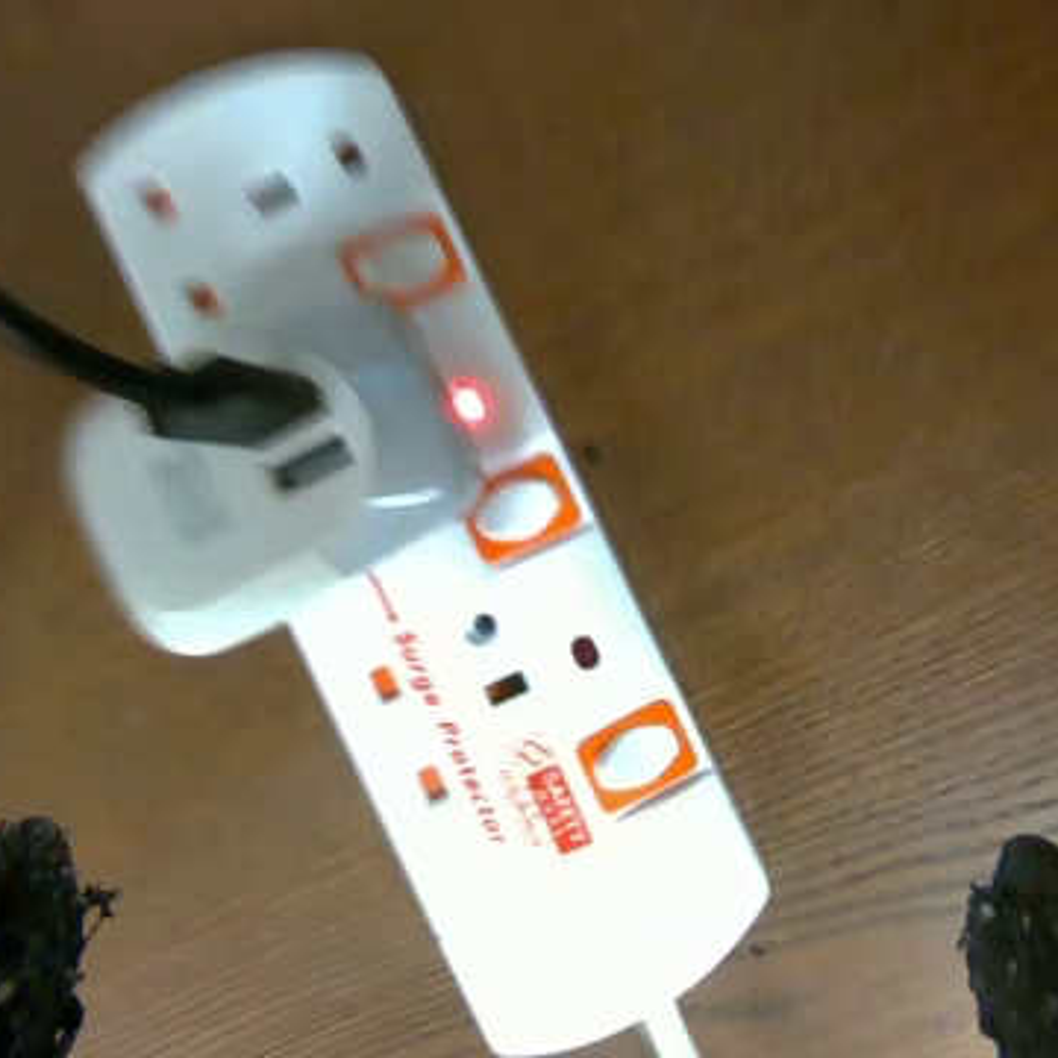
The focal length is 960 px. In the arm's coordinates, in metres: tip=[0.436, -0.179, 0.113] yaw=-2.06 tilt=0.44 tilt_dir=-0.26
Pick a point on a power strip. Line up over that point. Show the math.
Power strip: at (498, 686)
Where the gripper would land: (588, 706)
Error right in the image: about -0.018 m
Error up in the image: about 0.003 m
Image right, in the arm's axes = (cos(yaw), sin(yaw)) = (cos(-2.06), sin(-2.06)) = (-0.470, -0.883)
Image up, in the arm's axes = (-sin(yaw), cos(yaw)) = (0.883, -0.470)
Move = error right * image right + error up * image up = -0.018 * (-0.470, -0.883) + 0.003 * (0.883, -0.470) = (0.011, 0.014) m
Target = tip + move = (0.436, -0.179) + (0.011, 0.014) = (0.447, -0.165) m
Distance to move = sqrt(0.011^2 + 0.014^2) = 0.018 m
Lined up before the move (within 0.02 m)? 0.018 < 0.02, so yes
